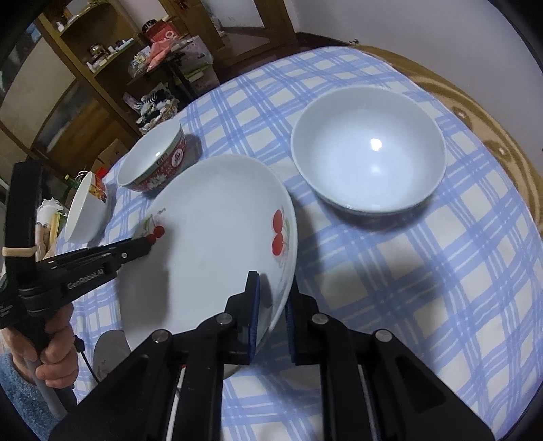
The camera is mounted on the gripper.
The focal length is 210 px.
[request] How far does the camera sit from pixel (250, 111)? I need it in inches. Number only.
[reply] 9.7
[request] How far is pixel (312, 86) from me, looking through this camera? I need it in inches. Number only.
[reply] 8.9
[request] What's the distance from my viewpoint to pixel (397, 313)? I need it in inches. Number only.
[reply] 4.4
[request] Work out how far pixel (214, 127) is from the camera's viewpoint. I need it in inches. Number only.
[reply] 10.3
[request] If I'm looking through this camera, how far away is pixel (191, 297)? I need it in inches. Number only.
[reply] 6.3
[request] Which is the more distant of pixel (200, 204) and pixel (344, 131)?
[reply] pixel (200, 204)
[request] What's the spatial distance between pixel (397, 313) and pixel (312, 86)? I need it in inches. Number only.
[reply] 10.5
